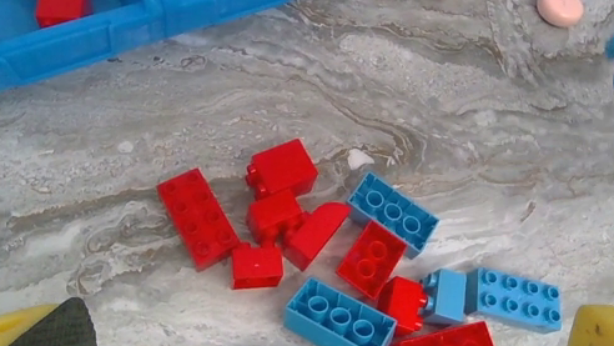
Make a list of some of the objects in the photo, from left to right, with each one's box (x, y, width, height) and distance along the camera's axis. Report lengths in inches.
red toy brick: [157, 169, 83, 102], 13.1 in
red toy brick: [232, 244, 51, 46], 12.2 in
red toy brick: [246, 139, 72, 60], 13.7 in
red toy brick: [247, 190, 59, 55], 12.9 in
red toy brick: [285, 202, 66, 69], 12.7 in
red toy brick: [337, 221, 70, 79], 13.7 in
red toy brick: [377, 276, 50, 60], 12.5 in

